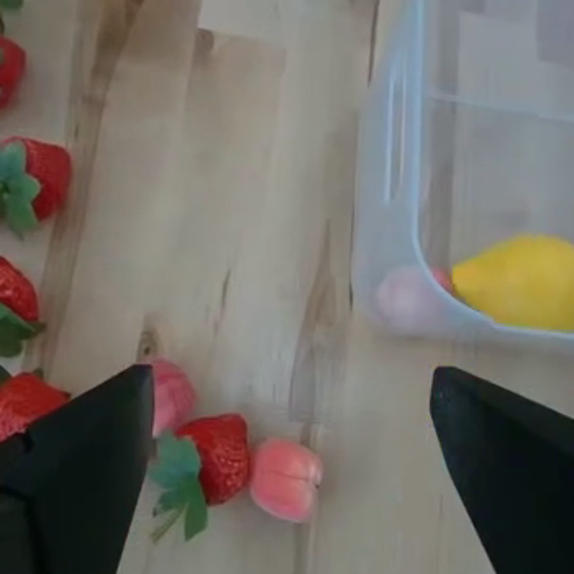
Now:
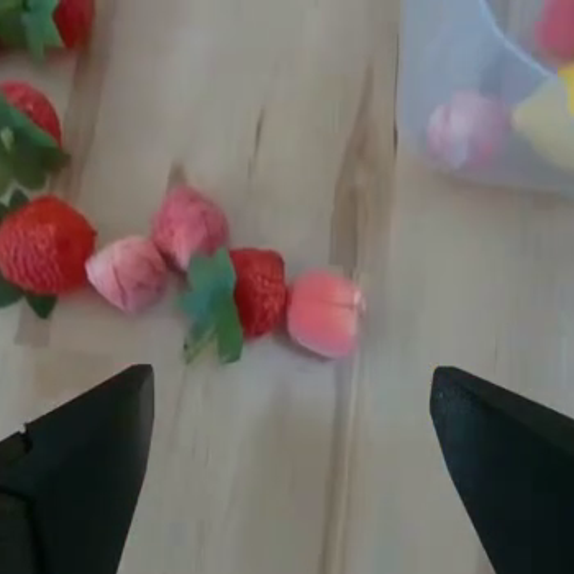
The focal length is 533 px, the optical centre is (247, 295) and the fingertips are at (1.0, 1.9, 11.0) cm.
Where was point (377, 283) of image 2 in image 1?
[334, 440]
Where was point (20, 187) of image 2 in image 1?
out of view
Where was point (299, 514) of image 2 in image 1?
out of view
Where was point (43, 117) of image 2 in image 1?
[22, 298]
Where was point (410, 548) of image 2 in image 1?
out of view
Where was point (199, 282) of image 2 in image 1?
[166, 462]
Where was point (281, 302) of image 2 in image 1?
[243, 473]
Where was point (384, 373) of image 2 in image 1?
[339, 531]
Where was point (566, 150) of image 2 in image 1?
[500, 310]
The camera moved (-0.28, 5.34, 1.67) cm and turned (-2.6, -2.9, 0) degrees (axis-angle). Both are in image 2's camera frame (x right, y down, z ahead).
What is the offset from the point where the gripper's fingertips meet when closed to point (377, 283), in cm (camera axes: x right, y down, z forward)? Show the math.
Same point in image 1: (334, 440)
Lens distortion: small
Corrected for the turn = (334, 440) rotated by (2.6, 2.9, 0) degrees = (361, 416)
Parallax in y = 416 - 283 = 133 px
Pixels from centre = 416 - 295 = 121 px
Depth = (focal length × move down - pixels from centre × move ahead) / parallax = (533 × 5.34 - 121 × 1.67) / 133 = (2846.22 - 202.07) / 133 = 2644.15 / 133 = 19.9 cm
Right of the camera = (x - centre x) × depth / focal length = (377 - 247) × 19.9 / 533 = 4.9 cm
Down from the camera = (y - centre y) × depth / focal length = (283 - 295) × 19.9 / 533 = -0.4 cm
Offset = (right, down, depth) - fingertips = (4.9, -0.4, 19.9) - (1.0, 1.9, 11.0) = (3.9, -2.3, 8.9) cm
Would the fingertips close on that exact spot? no
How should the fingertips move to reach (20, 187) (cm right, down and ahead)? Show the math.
Same point in image 1: out of view, so can't triangulate
Depth by eye ≈ 18.8 cm
Right of the camera = (x - centre x) × depth / focal length = (20 - 247) × 18.8 / 533 = -8.0 cm
Down from the camera = (y - centre y) × depth / focal length = (187 - 295) × 18.8 / 533 = -3.8 cm
Offset = (right, down, depth) - fingertips = (-8.0, -3.8, 18.8) - (1.0, 1.9, 11.0) = (-9.0, -5.7, 7.8) cm
Would the fingertips close on that exact spot? no
